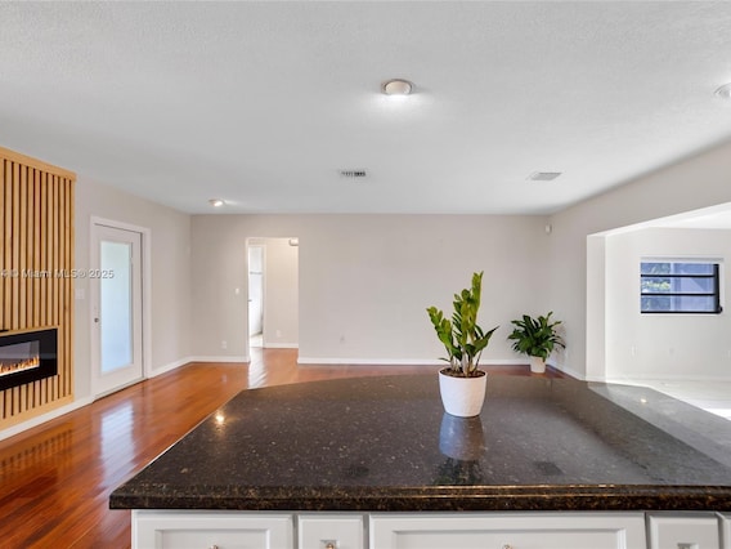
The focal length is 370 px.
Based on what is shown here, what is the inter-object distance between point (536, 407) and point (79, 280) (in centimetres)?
447

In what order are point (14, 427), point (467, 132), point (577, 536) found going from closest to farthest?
point (577, 536), point (467, 132), point (14, 427)

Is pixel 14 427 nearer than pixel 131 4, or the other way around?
pixel 131 4

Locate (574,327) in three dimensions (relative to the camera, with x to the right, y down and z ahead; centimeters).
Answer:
(291, 74, 514)

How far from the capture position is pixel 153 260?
16.9ft

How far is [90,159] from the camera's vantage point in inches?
128

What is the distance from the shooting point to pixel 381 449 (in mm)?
1043

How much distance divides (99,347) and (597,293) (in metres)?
6.08

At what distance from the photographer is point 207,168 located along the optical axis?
3.51 meters

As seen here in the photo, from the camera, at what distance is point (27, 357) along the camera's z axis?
325 centimetres

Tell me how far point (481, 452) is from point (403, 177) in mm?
3151

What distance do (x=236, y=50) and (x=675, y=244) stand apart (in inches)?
258

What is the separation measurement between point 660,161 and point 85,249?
570 cm

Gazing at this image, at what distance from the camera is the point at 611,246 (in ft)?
17.0

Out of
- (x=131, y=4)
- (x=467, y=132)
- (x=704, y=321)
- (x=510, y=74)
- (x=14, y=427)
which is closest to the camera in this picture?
(x=131, y=4)

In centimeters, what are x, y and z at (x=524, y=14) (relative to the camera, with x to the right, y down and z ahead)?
(63, -103, 147)

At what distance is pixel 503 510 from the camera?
0.84m

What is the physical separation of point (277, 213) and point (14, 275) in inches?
132

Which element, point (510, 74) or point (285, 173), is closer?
point (510, 74)

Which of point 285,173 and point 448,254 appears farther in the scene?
point 448,254

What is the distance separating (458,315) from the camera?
4.13ft

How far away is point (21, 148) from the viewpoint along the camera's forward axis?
298cm

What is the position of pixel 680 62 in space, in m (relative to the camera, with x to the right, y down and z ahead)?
(1.51, -1.02, 1.79)
